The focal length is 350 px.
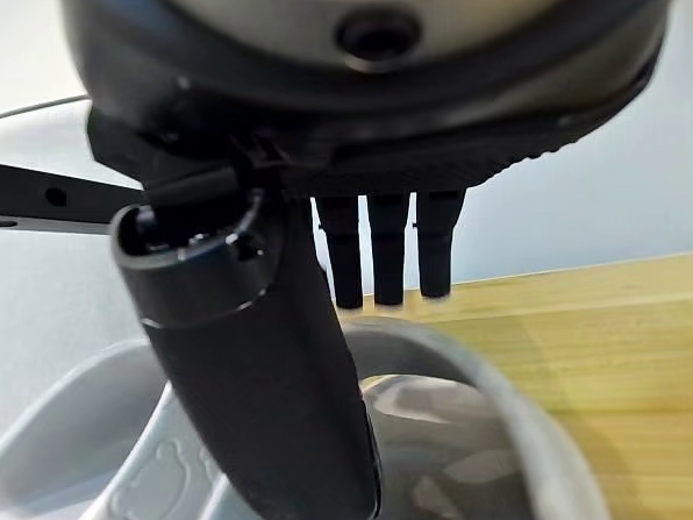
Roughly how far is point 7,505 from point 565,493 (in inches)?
8.00

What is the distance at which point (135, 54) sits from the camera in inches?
1.79

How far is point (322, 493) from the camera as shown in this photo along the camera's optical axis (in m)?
0.081

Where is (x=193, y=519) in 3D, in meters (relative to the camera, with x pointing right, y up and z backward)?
(-0.053, -0.090, -0.118)

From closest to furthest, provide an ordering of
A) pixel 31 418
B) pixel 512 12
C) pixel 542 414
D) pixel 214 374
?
pixel 512 12 → pixel 214 374 → pixel 542 414 → pixel 31 418

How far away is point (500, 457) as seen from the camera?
0.125 meters

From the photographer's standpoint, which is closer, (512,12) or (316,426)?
(512,12)

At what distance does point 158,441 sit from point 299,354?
0.271ft

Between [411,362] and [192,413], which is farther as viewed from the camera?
[411,362]

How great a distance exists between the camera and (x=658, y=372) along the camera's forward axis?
0.496 feet

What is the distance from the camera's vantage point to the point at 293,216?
62mm

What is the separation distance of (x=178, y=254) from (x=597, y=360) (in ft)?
0.611

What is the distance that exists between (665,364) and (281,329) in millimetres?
179

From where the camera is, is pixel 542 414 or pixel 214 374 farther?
pixel 542 414

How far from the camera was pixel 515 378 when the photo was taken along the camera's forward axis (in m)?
0.174

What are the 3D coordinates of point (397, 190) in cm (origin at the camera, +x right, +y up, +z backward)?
(1.1, 1.5, -7.4)

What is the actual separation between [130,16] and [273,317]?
0.146ft

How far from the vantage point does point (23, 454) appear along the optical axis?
139 mm

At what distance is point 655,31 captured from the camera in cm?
4.4

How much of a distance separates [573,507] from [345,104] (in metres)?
0.105

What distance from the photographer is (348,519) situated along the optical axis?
0.088 metres

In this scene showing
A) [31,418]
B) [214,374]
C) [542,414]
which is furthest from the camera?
[31,418]

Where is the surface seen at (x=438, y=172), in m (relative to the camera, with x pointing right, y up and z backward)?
(0.018, 0.017, -0.068)
